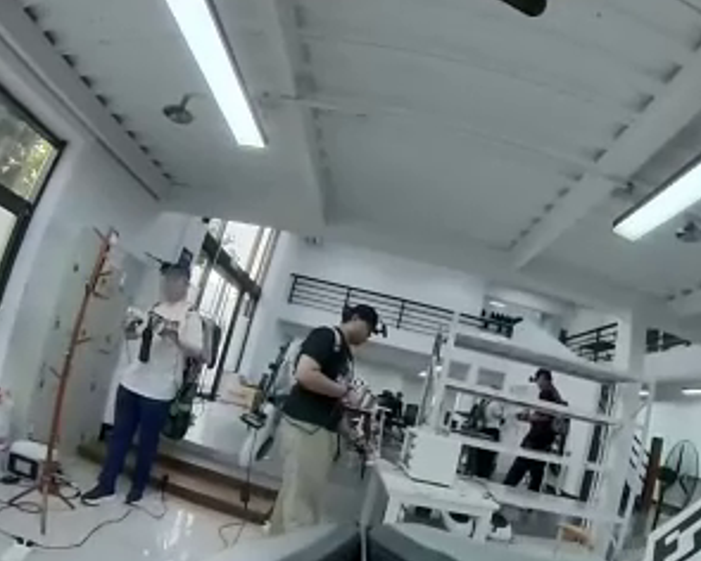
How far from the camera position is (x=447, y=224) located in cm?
344.1

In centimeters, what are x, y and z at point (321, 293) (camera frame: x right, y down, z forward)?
(-39.5, 17.4, 497.1)

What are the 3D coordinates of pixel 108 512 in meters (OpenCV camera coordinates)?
(-1.561, 1.393, 1.720)

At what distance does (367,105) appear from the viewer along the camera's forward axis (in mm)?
2230

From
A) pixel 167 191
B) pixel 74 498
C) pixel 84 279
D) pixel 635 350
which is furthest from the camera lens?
pixel 167 191

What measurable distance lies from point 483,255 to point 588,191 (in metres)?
1.44

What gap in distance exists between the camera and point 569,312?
195.40 inches

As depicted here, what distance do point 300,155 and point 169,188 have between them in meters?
2.03

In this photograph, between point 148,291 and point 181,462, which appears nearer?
point 181,462

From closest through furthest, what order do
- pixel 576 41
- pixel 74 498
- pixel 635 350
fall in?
1. pixel 576 41
2. pixel 74 498
3. pixel 635 350

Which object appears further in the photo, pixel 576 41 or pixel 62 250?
pixel 62 250

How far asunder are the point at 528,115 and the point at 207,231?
420.8 cm

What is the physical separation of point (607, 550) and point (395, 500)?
2.77 metres

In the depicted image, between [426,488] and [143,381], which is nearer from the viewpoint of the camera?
[426,488]

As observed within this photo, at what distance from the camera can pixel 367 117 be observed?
94.32 inches

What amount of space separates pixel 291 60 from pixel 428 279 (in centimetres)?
351.3

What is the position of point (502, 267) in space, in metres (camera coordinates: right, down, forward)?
(1.532, -0.164, 3.507)

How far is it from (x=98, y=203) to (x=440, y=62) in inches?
117.64

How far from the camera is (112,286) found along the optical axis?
2.79 metres

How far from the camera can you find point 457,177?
107.79 inches

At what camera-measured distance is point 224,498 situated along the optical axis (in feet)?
7.70

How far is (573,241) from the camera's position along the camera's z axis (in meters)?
3.00

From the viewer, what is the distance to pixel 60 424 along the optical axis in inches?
88.44
